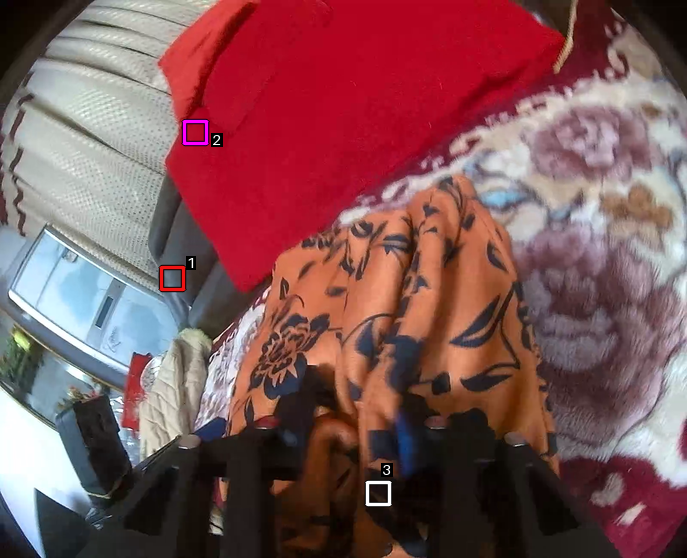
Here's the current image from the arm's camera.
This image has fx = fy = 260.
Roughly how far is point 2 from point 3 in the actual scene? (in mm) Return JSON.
{"estimate_mm": 749}
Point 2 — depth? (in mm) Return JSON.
{"estimate_mm": 478}
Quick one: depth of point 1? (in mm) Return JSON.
{"estimate_mm": 821}
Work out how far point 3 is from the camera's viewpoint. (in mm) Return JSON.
{"estimate_mm": 79}
